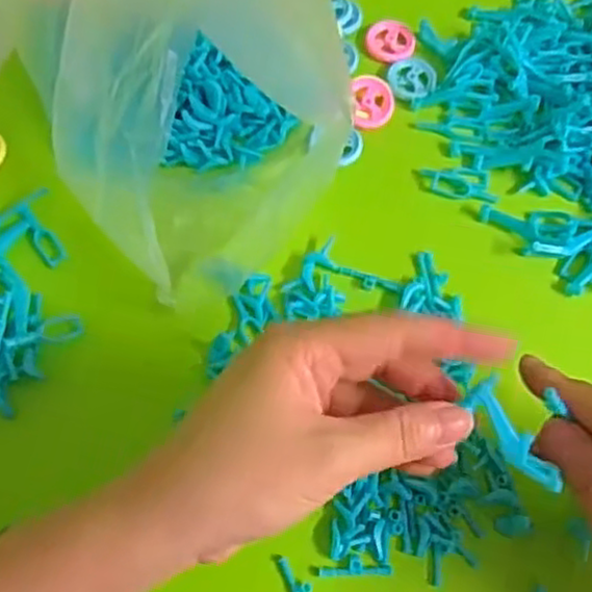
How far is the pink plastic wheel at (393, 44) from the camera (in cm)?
44.7
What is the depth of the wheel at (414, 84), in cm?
43.9
